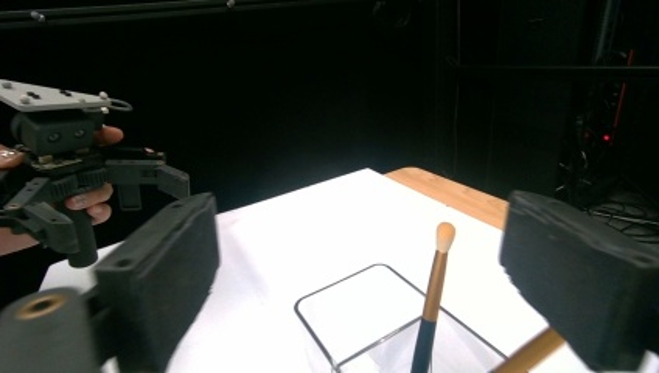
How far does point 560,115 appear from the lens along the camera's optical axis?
4.302ft

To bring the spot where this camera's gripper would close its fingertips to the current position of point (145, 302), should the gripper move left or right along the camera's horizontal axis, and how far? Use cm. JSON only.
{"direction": "left", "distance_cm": 4.0}

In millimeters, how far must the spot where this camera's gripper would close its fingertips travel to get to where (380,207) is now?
391

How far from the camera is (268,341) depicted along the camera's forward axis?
29.0cm

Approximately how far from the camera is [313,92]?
3.853ft

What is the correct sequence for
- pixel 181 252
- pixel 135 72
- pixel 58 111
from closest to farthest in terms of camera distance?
pixel 181 252
pixel 58 111
pixel 135 72

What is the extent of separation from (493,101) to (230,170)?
1126 millimetres

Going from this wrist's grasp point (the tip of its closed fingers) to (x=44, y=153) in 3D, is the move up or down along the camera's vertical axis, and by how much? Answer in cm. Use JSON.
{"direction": "up", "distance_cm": 3.3}

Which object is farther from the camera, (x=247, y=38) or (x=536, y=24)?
(x=536, y=24)

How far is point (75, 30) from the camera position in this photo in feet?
2.59

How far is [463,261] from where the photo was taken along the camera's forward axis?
0.36 m

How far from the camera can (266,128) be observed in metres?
1.11

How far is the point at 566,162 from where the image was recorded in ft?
5.12

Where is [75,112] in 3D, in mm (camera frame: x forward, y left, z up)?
(283, 214, 62)

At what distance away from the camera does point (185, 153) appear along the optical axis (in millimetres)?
994

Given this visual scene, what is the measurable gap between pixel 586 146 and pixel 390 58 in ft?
3.50

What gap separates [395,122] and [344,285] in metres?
1.31

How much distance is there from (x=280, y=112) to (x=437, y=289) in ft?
3.38

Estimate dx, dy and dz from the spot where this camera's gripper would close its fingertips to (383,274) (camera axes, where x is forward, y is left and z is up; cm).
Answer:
(9.1, -2.4, -4.6)

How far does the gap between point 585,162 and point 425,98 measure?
2.760 ft

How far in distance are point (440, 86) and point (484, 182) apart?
528 mm

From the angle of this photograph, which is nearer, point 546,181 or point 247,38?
point 247,38

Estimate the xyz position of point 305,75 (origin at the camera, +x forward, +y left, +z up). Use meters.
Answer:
(1.143, 0.079, 0.376)

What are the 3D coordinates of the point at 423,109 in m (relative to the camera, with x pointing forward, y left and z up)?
(1.474, -0.413, 0.335)

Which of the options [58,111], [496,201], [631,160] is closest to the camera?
[58,111]

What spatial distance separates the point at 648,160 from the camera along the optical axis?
1521 millimetres
